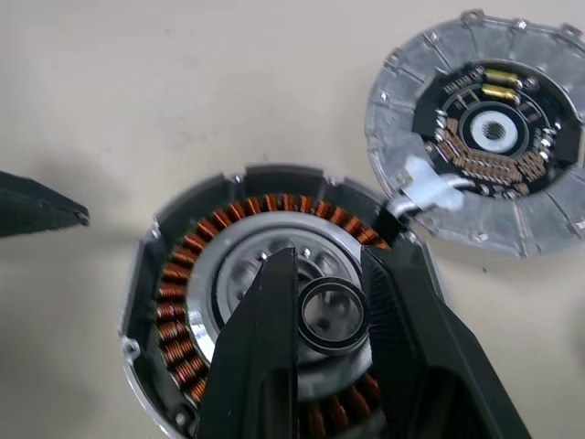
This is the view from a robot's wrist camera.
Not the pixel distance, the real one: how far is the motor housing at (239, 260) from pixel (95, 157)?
about 3.5 inches
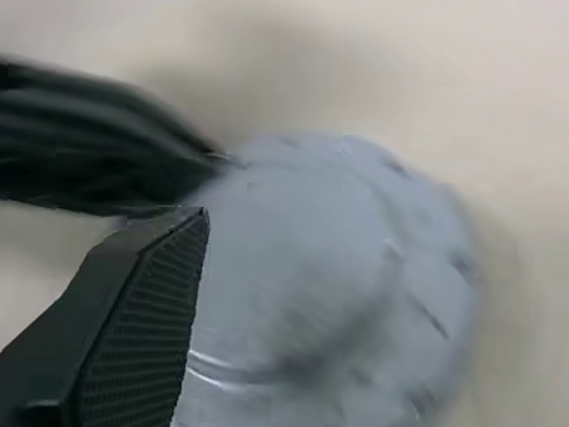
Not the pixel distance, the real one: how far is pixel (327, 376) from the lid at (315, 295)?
about 0.7 inches
